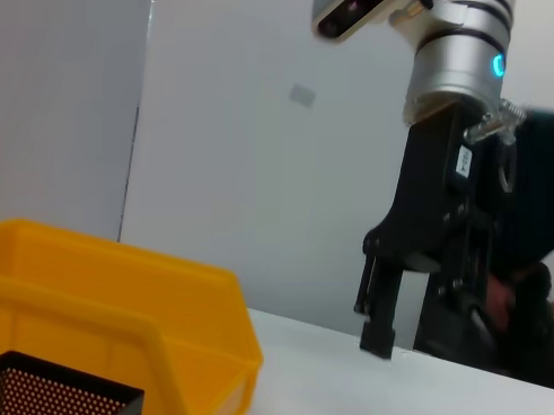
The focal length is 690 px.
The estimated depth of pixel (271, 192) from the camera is 86.2 cm.
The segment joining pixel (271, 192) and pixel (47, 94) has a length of 30.1 cm.
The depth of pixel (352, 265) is 86.8 cm.
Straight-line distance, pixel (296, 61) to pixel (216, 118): 12.0 cm.
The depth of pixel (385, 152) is 84.1 cm.
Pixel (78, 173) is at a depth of 75.4 cm.
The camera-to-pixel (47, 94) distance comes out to 67.1 cm.
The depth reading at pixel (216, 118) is 85.5 cm.
